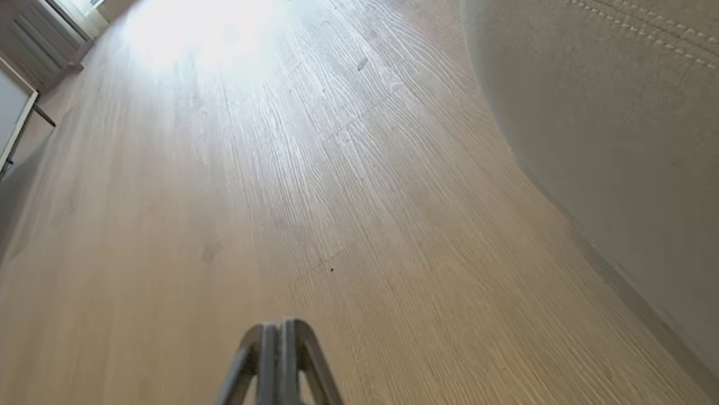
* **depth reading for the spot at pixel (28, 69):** 313 centimeters
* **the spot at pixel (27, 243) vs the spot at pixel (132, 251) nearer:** the spot at pixel (132, 251)
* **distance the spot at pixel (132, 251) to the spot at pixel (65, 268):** 30 centimeters
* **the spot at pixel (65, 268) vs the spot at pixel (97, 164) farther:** the spot at pixel (97, 164)
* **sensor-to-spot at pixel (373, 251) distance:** 79 centimeters
